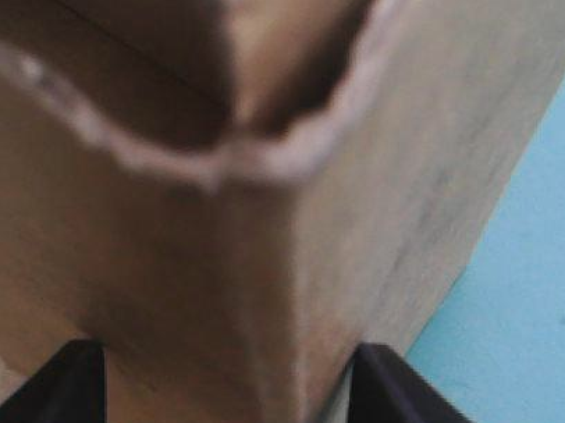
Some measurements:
Let me know the depth of the spot at <263, 237>.
A: 0.01 m B: 0.03 m C: 0.06 m D: 0.12 m
=> C
Could you estimate how far the spot at <223, 365> is from the camera?
A: 0.09 m B: 0.36 m C: 0.18 m
=> A
Need depth of the spot at <476, 306> from the camera.
A: 1.58 m B: 0.83 m C: 0.43 m D: 0.23 m
=> D
